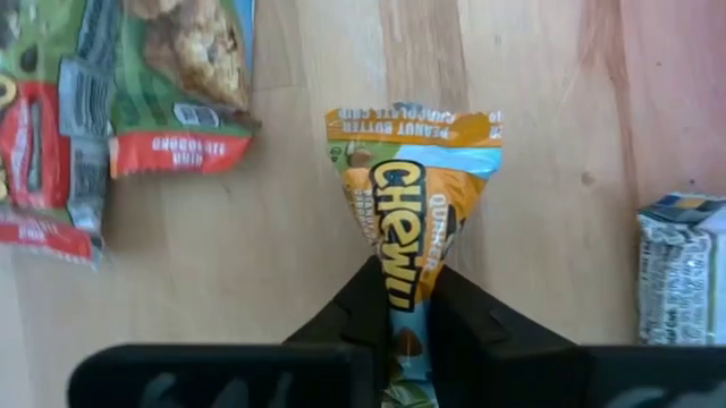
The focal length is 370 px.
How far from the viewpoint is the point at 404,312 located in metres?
0.078

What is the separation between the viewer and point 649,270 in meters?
0.098

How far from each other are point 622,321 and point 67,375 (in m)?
0.170

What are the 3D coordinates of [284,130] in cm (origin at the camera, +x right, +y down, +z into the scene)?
(-2.4, -2.2, 10.7)

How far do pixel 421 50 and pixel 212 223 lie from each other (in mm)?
80

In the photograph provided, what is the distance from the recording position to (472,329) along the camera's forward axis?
63 millimetres

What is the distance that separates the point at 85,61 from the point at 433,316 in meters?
0.106

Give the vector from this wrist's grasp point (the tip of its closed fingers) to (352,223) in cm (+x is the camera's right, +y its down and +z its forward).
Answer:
(-1.4, -1.3, 0.0)

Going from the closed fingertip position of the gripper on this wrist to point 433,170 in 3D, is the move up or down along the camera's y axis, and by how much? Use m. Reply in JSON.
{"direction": "up", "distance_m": 0.026}

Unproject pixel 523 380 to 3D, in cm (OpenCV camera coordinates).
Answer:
(2.0, 2.2, 4.7)

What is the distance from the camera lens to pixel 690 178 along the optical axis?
0.107 m

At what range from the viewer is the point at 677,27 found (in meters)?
0.105

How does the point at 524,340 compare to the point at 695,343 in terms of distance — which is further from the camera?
the point at 695,343

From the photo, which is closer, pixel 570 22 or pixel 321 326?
pixel 321 326

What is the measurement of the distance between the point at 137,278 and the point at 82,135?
0.142ft

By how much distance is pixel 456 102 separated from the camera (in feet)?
0.351

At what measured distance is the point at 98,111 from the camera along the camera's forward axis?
0.307 feet

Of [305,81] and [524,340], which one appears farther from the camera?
[305,81]

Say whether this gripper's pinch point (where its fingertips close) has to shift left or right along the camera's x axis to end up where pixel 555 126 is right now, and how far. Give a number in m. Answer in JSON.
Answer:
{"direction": "right", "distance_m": 0.045}

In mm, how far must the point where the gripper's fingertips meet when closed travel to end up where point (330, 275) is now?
21

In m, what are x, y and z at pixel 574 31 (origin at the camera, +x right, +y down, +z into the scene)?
(0.061, -0.051, 0.106)

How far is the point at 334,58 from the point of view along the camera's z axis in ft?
0.349

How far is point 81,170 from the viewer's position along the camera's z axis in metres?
0.096

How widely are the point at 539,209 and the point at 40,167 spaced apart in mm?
135

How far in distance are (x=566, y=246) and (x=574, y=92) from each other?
46mm
